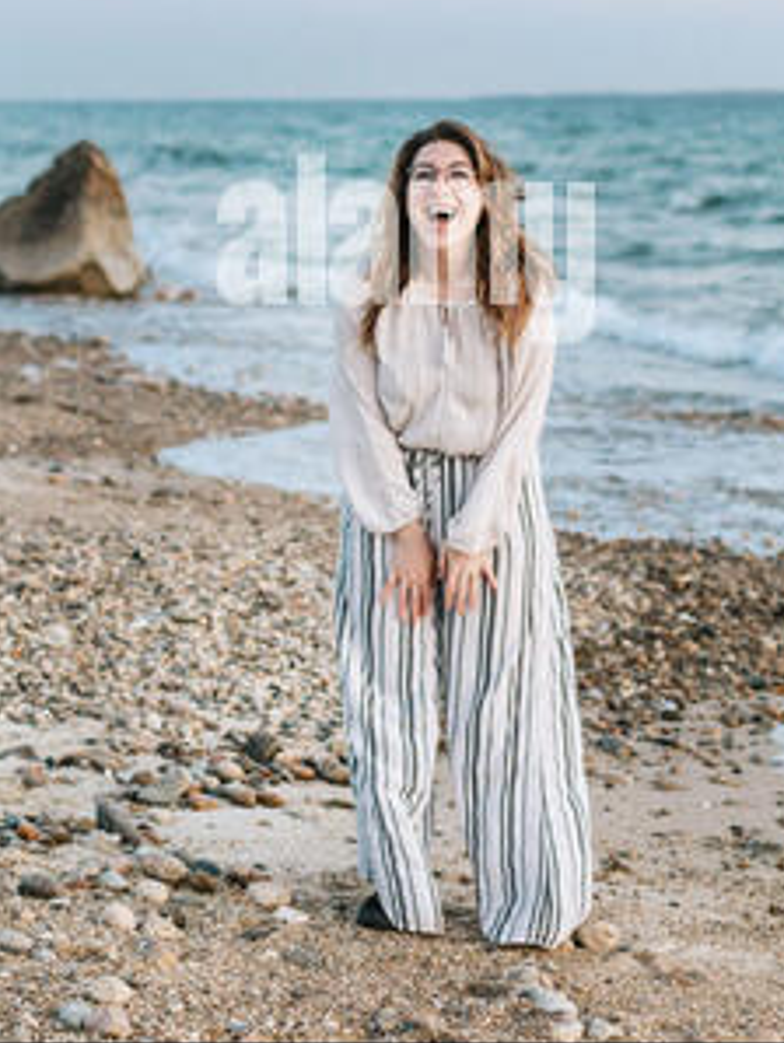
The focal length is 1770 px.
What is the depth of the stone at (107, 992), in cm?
390.8
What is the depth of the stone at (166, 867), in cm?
469.5
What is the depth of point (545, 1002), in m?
4.09
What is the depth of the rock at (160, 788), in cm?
535.5
